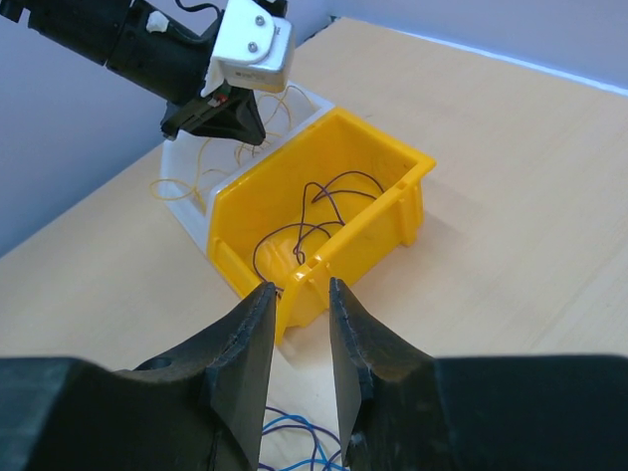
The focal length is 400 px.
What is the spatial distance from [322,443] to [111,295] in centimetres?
26.9

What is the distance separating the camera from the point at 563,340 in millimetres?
268

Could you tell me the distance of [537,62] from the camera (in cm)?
43.6

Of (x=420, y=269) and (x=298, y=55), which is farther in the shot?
(x=298, y=55)

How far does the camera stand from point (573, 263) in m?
0.297

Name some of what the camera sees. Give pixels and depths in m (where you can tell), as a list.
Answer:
- yellow bin (393, 157): 0.323 m
- purple wire (335, 205)

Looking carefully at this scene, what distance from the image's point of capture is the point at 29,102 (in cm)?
46.9

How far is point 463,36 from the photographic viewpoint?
49.2 cm

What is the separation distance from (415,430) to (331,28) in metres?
0.676

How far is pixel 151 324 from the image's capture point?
0.372m

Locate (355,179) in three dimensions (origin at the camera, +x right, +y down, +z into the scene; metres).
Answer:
(0.042, -0.057, 0.401)

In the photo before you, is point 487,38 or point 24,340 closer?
point 24,340

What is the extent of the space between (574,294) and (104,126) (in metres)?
0.571

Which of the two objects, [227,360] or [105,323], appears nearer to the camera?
[227,360]

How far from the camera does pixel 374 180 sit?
0.377 meters

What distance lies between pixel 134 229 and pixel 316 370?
0.943ft

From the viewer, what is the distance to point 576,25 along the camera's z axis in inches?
15.02

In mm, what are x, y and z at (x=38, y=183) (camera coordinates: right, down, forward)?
(-366, -69, 519)
